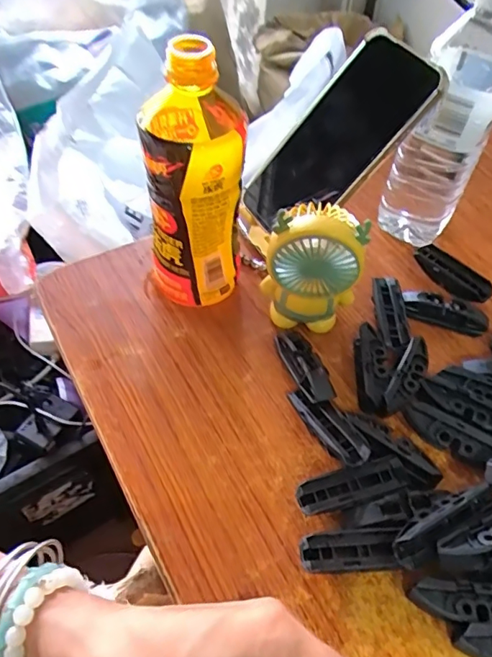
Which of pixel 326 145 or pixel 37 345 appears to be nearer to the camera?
pixel 326 145

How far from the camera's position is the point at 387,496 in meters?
0.311

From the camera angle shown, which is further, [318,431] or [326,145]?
[326,145]

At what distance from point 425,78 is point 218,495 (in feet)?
1.040

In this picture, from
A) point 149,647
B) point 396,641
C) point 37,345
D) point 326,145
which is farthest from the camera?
point 37,345

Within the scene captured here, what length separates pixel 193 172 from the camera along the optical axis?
1.050ft

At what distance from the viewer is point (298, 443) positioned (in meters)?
0.350

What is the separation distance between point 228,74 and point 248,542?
51.46 inches

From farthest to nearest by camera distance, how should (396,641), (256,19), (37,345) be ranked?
(256,19), (37,345), (396,641)

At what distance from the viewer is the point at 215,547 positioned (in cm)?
31.0

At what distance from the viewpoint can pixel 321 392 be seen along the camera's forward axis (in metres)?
0.355

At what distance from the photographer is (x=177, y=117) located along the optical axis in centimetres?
36.6

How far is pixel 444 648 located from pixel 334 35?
0.671 meters

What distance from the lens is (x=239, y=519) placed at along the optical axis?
1.048 ft

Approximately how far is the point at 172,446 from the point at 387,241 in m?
0.282

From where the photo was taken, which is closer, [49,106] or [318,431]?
[318,431]

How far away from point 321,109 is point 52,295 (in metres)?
0.267

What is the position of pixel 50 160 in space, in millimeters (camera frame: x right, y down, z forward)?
(-265, -228, 692)

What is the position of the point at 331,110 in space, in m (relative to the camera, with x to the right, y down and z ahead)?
(0.068, -0.171, 0.401)

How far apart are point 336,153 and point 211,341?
0.176m

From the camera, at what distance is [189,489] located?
33.1 cm

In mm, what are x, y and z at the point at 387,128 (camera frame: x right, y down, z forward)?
(102, -144, 368)

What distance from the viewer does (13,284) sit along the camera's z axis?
2.331ft
